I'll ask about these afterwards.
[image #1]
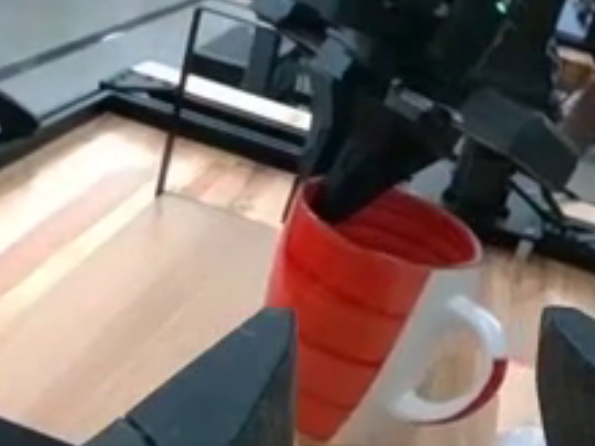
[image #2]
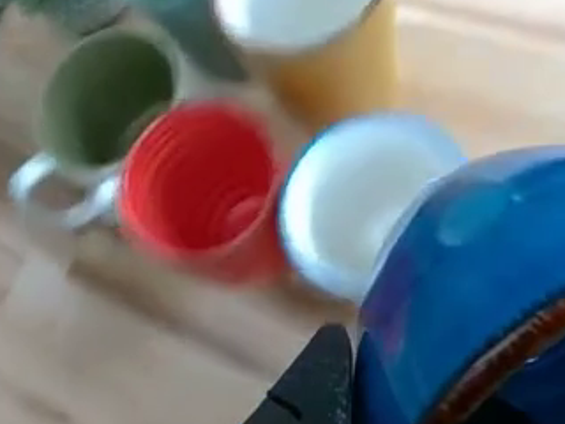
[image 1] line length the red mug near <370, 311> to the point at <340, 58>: 4.7 inches.
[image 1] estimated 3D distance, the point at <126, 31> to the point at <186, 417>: 168.1 inches.
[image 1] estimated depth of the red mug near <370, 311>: 14.5 inches.
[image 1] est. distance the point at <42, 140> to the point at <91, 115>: 3.6 inches.
